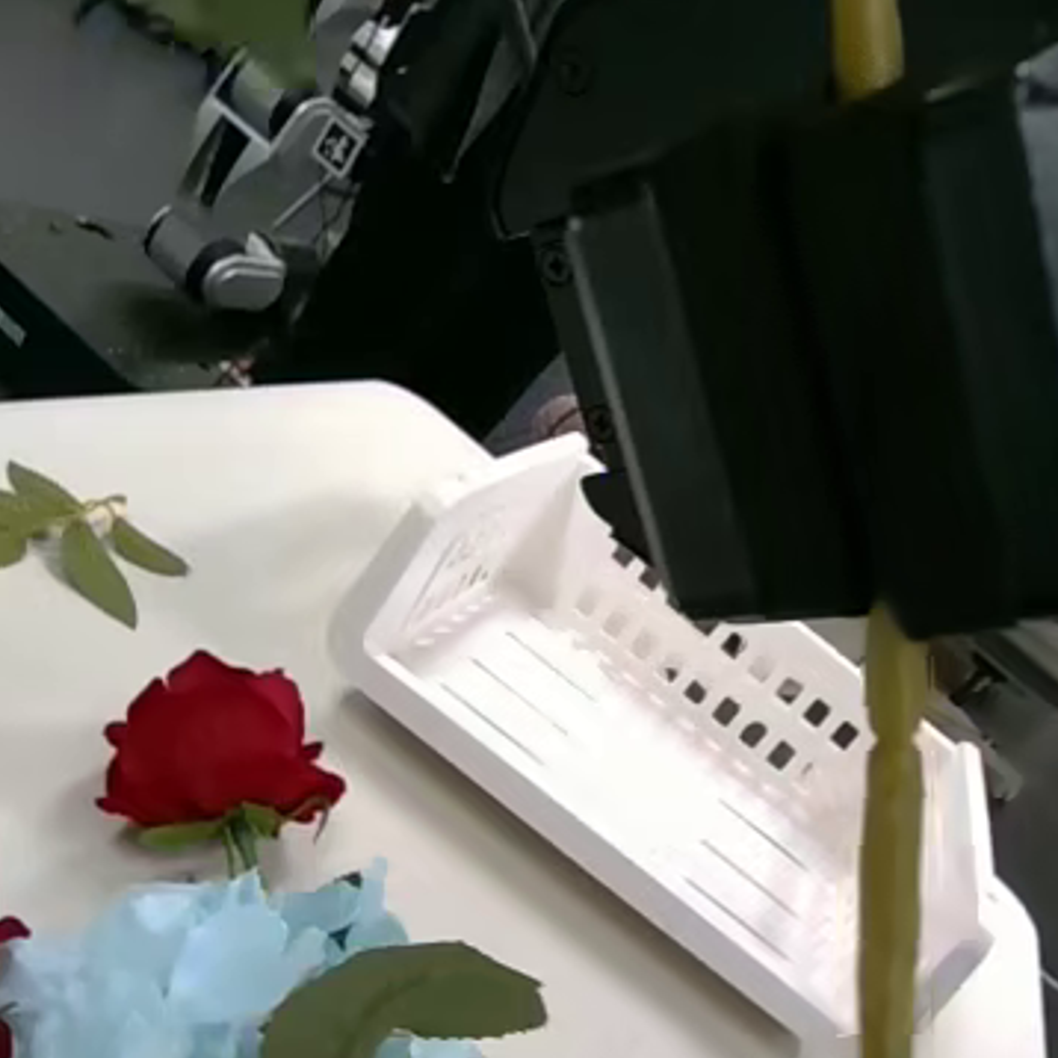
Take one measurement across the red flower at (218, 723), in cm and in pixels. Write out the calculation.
True size ≈ 6.2 cm
Opposite edges: (216, 659), (222, 819)
Size in the image = √((222 − 216)² + (819 − 659)²) = 160 px
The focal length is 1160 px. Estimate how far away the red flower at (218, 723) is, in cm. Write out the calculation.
Distance from the camera = focal length × true size / size in the image = 1160 × 6.2 / 160 = 45.0 cm
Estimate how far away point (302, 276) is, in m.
2.475
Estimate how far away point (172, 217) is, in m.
2.285
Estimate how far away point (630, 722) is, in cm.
78.8
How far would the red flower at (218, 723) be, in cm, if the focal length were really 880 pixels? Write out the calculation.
Distance from the camera = focal length × true size / size in the image = 880 × 6.2 / 160 = 34.1 cm
